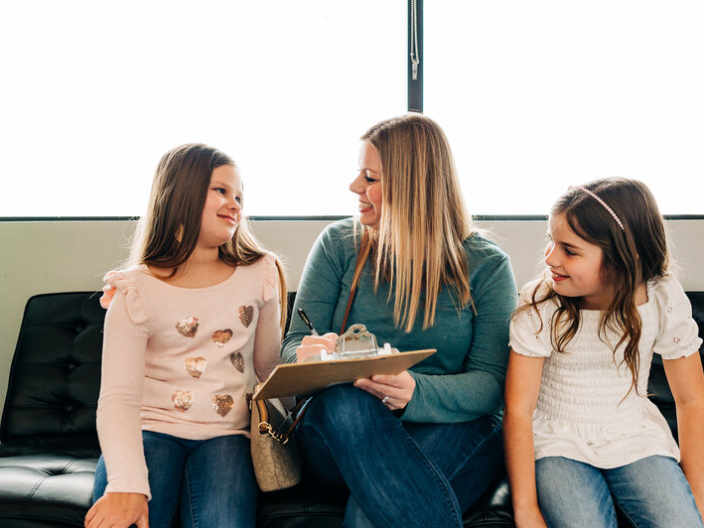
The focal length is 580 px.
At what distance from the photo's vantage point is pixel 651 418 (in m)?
1.25

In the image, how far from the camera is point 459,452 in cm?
118

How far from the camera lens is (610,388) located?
1.25 m

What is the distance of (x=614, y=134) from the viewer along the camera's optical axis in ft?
7.15

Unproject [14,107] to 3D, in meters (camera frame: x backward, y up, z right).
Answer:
(-2.29, 0.59, -1.27)

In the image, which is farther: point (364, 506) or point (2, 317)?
point (2, 317)

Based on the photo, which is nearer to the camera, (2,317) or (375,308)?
(375,308)

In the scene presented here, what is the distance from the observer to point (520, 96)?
221 cm

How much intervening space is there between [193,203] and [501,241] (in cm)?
116

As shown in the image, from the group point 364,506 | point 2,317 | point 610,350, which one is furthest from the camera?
point 2,317

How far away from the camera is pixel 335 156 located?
2.23 m

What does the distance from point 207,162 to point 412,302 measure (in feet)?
1.91

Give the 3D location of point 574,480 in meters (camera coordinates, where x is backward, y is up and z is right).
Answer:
(-1.12, -0.43, 0.44)

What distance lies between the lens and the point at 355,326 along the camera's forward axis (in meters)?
1.16

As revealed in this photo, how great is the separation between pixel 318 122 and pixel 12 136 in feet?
3.78

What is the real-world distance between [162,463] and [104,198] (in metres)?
1.36

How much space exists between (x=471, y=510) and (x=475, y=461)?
97mm

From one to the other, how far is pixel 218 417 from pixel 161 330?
9.0 inches

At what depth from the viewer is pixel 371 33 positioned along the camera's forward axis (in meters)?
2.25

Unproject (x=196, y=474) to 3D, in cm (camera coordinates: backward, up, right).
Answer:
(-116, -42, -31)

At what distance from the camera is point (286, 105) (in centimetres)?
224

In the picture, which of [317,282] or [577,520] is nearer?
[577,520]

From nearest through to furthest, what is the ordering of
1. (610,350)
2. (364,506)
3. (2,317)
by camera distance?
(364,506) → (610,350) → (2,317)
